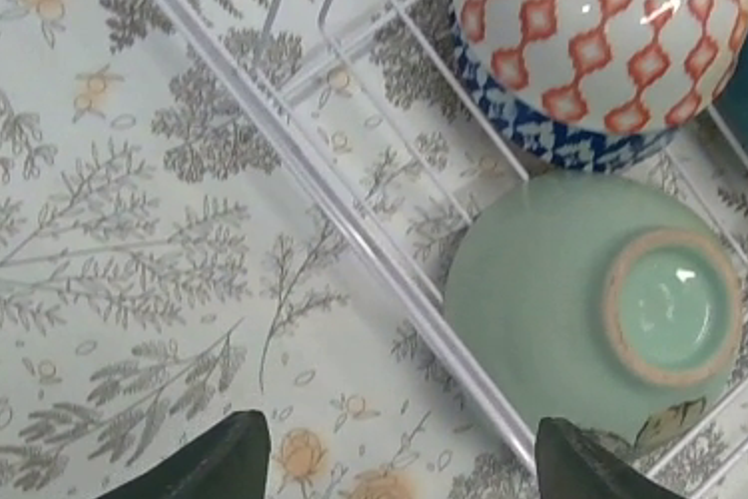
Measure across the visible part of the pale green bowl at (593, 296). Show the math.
Actual size ≈ 10.7 cm
Edge pixels: (514, 190), (692, 421)
Apparent size = sqrt((692 - 514)^2 + (421 - 190)^2) = 292 px
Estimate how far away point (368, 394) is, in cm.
32.3
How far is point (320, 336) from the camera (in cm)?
32.0
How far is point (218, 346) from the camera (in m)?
0.311
